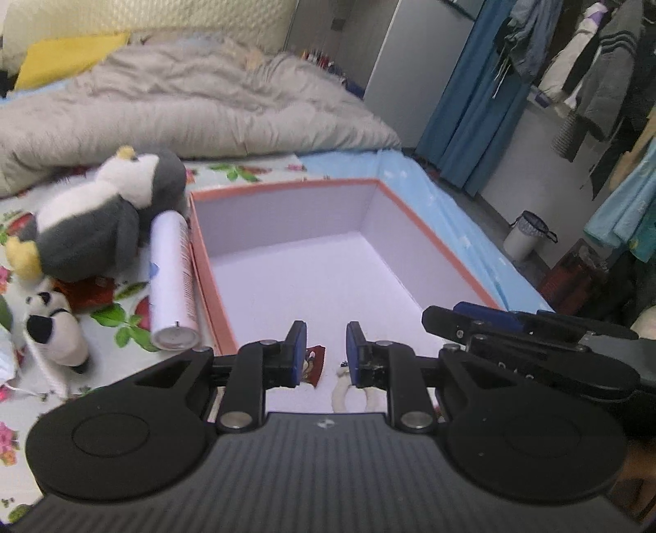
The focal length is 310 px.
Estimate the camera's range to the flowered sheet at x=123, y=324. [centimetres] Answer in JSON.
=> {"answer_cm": 32.4}
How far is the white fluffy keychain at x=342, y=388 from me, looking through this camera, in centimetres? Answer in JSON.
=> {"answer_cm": 33.8}
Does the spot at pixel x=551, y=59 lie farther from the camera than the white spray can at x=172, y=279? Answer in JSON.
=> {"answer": true}
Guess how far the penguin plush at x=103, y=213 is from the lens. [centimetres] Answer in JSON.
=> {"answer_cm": 30.8}
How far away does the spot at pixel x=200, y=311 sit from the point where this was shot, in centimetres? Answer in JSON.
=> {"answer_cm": 37.5}
